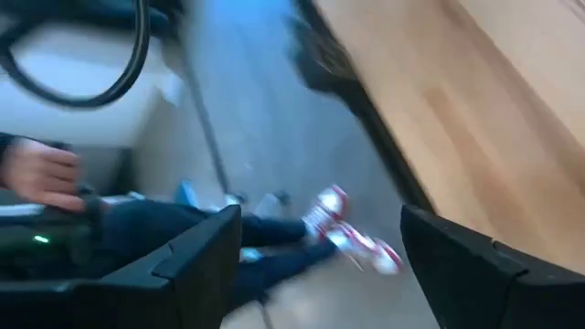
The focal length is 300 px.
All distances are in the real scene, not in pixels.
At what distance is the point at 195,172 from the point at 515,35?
99.53 inches

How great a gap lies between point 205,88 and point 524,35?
94.38 inches

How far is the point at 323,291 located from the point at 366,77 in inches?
51.95

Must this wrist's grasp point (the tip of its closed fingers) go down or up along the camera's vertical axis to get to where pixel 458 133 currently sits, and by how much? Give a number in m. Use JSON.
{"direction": "up", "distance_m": 0.042}

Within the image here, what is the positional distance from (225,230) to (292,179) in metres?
1.516

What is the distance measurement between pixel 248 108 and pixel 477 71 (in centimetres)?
178.4

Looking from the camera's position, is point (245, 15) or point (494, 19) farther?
point (245, 15)

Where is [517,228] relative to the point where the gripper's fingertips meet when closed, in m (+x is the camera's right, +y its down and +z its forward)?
(0.134, 0.023, 0.085)

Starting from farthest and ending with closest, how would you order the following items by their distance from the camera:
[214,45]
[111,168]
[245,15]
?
[111,168] → [214,45] → [245,15]

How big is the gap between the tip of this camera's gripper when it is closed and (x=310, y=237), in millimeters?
1364

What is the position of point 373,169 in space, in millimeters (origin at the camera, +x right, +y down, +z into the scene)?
(309, 18, 1226)

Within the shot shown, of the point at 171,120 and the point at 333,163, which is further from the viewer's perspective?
the point at 171,120

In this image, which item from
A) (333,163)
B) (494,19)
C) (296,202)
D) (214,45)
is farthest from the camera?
(214,45)

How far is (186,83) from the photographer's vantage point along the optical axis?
2637 mm

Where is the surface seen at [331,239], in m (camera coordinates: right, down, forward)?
(0.143, 0.327, 1.300)

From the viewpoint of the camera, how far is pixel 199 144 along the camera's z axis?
243.0 centimetres

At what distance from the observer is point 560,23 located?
7.03 inches

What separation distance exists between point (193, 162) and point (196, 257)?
261.6cm

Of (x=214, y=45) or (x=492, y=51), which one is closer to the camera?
(x=492, y=51)

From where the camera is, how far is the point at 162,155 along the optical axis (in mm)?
3027

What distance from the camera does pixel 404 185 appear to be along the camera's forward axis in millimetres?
249

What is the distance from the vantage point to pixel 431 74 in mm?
234

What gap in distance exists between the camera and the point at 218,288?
83 millimetres

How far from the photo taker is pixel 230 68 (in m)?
2.076

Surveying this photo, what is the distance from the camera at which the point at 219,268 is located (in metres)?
0.083

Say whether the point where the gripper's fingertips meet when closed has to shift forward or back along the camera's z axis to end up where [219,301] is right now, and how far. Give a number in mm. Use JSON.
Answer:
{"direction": "back", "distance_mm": 25}

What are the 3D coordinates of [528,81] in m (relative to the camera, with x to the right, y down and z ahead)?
(0.149, -0.054, 0.189)
